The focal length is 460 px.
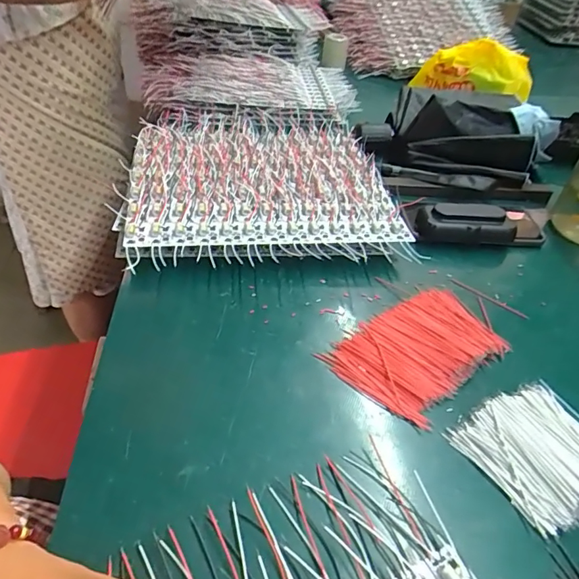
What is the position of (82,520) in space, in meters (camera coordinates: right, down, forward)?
(-0.121, 0.136, 0.269)

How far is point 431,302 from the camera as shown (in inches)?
16.92

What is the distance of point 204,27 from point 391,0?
0.390 m

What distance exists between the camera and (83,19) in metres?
0.642

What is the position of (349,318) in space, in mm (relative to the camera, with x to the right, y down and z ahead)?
(55, 26, 419)

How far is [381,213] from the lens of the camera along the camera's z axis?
1.651 ft

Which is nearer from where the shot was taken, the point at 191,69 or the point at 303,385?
the point at 303,385

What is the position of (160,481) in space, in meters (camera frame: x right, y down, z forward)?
(-0.082, 0.123, 0.294)

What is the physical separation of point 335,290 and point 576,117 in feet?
1.813

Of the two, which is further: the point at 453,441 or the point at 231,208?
the point at 231,208

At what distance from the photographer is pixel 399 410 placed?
35.3 cm

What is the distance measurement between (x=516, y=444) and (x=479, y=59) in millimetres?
627

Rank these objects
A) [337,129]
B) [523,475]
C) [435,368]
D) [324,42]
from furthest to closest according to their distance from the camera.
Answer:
[324,42], [337,129], [435,368], [523,475]

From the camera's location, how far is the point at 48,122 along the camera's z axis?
0.680 metres

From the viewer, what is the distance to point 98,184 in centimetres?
77.0

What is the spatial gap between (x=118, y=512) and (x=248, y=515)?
78 mm

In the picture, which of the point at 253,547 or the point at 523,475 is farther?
the point at 523,475

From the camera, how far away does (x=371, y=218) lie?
0.495 m

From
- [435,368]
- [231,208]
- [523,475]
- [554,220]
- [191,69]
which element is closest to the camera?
[523,475]

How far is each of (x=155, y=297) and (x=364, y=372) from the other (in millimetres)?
201

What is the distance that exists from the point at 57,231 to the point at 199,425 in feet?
1.974

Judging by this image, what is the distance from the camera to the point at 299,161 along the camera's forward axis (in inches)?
22.52

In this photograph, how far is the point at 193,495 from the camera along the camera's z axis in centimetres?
28.9
